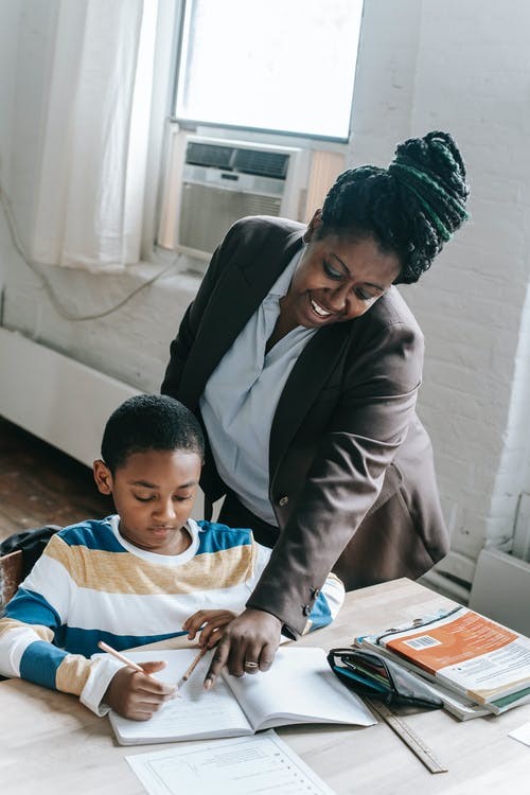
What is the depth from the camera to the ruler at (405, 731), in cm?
127.5
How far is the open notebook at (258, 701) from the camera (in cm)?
128.7
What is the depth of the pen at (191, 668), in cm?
132.4
